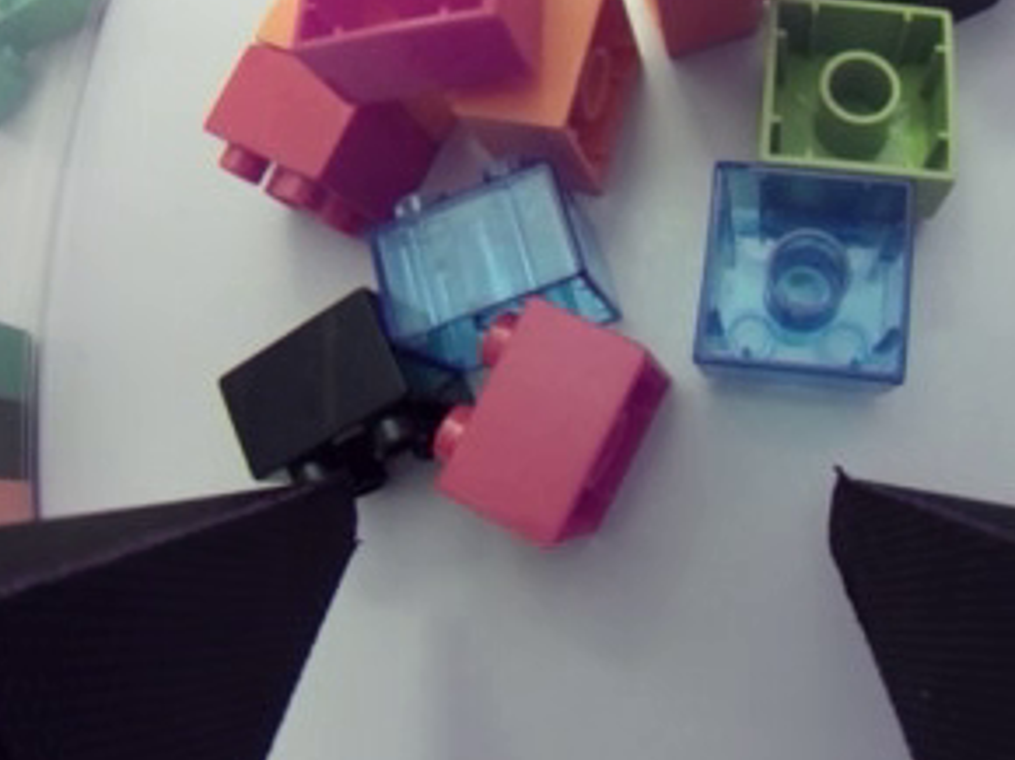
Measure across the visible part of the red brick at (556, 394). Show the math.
Real size: about 3.1 cm
Opposite edges: (494, 520), (592, 323)
Apparent size = sqrt((592 - 494)^2 + (520 - 323)^2) = 220 px
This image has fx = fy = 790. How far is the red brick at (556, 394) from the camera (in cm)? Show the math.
Depth = focal length * real size / apparent size = 790 * 3.1 / 220 = 11.1 cm
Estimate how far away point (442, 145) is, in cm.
15.6
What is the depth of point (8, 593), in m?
0.040
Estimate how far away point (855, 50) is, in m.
0.132
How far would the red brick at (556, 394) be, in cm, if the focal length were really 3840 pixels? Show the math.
Depth = focal length * real size / apparent size = 3840 * 3.1 / 220 = 54.1 cm
